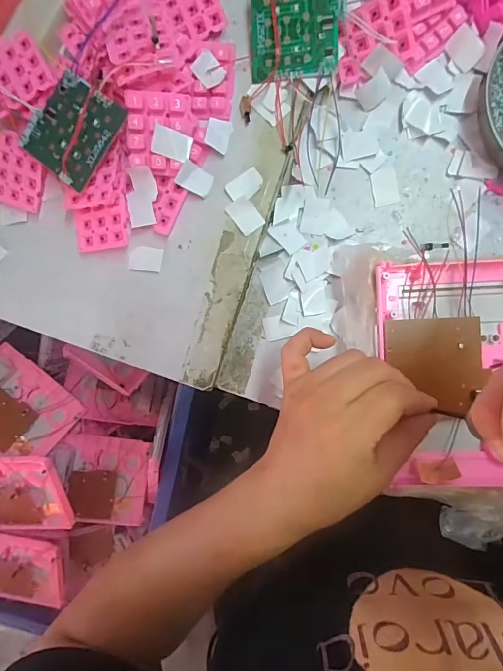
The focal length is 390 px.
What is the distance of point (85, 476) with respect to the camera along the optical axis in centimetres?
63.0

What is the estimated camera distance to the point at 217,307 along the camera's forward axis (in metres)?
0.330

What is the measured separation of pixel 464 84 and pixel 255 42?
0.561ft

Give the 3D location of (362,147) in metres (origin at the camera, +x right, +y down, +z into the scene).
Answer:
(0.092, -0.156, 0.326)

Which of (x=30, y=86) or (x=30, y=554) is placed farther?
(x=30, y=554)

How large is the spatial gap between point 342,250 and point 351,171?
7.1 centimetres

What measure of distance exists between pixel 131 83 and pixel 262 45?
4.30 inches

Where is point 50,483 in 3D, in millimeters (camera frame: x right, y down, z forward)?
(-286, 210, 561)

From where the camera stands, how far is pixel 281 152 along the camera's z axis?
1.057 feet

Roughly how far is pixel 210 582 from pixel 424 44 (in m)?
0.430

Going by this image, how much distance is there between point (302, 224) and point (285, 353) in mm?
126

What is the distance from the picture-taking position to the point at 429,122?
1.053 feet

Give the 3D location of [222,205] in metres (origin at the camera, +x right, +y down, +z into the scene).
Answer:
(-0.024, -0.108, 0.330)

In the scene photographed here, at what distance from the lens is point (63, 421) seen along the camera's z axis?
61.8 cm

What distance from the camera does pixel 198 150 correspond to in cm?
32.7

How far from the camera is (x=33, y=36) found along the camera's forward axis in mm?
316

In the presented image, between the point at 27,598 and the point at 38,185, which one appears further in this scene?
the point at 27,598

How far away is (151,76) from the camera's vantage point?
29.9 centimetres

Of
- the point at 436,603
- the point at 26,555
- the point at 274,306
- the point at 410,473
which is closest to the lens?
the point at 436,603

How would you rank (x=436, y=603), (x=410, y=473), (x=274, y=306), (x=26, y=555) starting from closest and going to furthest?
(x=436, y=603), (x=410, y=473), (x=274, y=306), (x=26, y=555)

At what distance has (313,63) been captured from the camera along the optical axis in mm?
313

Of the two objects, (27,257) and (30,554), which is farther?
(30,554)

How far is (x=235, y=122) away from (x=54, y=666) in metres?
0.413
